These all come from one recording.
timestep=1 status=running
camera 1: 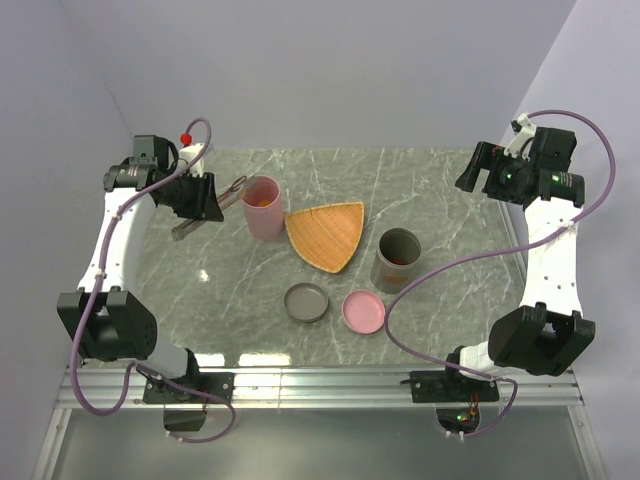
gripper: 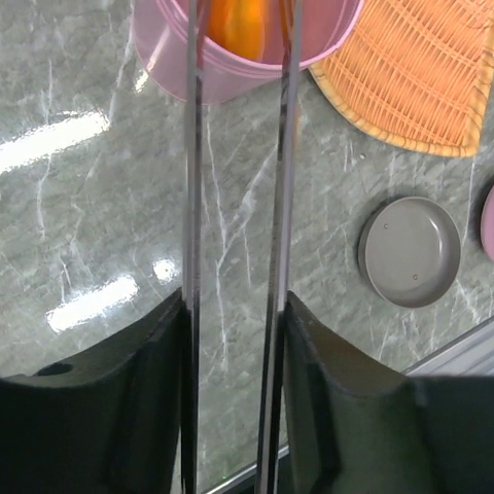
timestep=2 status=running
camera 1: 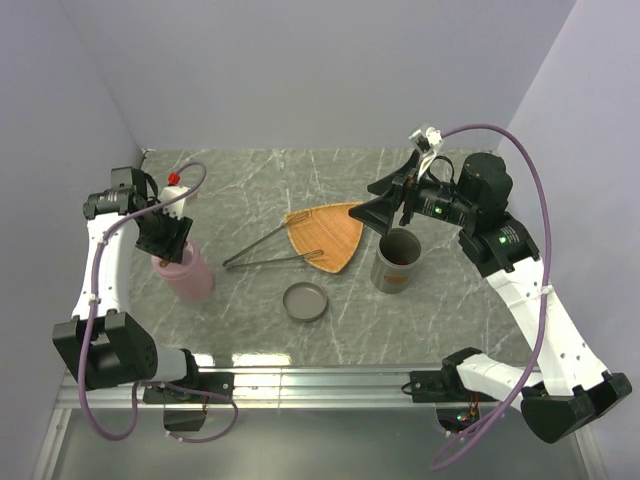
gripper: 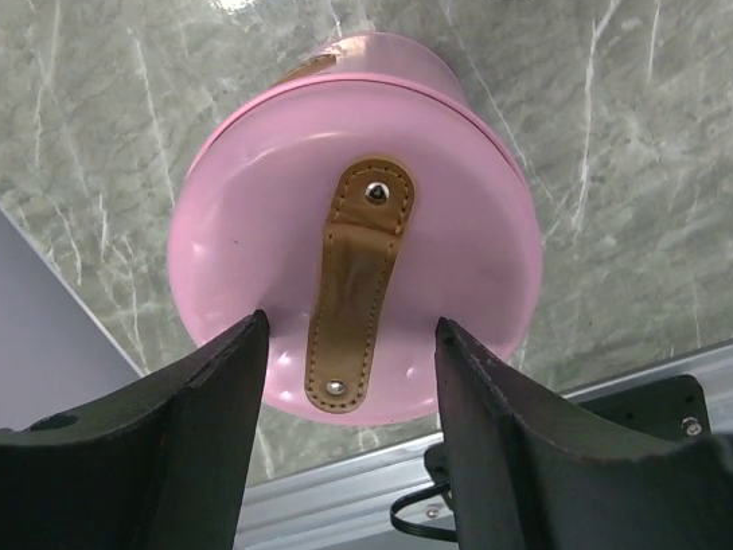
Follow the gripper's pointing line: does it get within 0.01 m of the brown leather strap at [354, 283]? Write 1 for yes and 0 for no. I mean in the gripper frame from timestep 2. 0
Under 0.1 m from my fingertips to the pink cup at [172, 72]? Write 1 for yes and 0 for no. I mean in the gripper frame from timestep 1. 0
